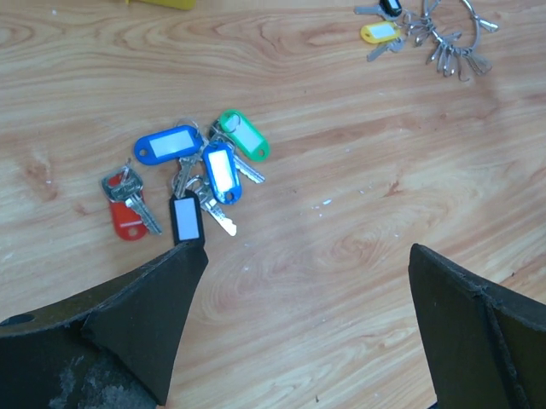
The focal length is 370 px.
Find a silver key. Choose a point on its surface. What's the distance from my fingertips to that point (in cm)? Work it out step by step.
Where the fingertips would meet: pixel (301, 251), depth ≈ 14.9 cm
Silver key: pixel (209, 204), depth ≈ 27.8 cm
Forward = object depth − fingertip depth = 27.8 − 14.9 = 12.9 cm
Right of the fingertips ≈ -7.1 cm
Down from the fingertips ≈ -2.0 cm
Distance = √(forward² + right² + down²) = √(12.9² + (-7.1)² + (-2.0)²) = 14.9 cm
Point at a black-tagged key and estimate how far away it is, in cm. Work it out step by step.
Location: (186, 217)
Edges: (172, 220), (201, 216)
Span in the image = √((201 − 172)² + (220 − 216)²) = 29 px
Physical span ≈ 2.1 cm
Depth = focal length × physical span ÷ span in the image = 370 × 2.1 ÷ 29 = 26.8 cm
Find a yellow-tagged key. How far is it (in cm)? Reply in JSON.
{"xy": [382, 31], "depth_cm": 37.0}
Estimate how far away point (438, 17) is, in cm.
41.5
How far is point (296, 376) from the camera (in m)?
0.291
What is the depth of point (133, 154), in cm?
26.2
